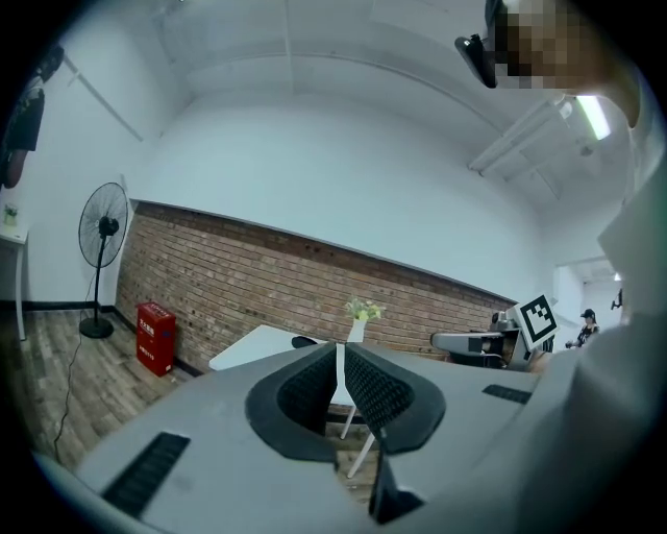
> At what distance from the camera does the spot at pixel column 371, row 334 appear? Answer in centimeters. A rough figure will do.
114 cm
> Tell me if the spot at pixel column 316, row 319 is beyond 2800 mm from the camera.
No
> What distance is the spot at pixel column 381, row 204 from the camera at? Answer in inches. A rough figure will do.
44 in
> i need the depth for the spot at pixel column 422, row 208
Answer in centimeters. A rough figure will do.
116 cm
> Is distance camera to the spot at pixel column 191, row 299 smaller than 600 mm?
No
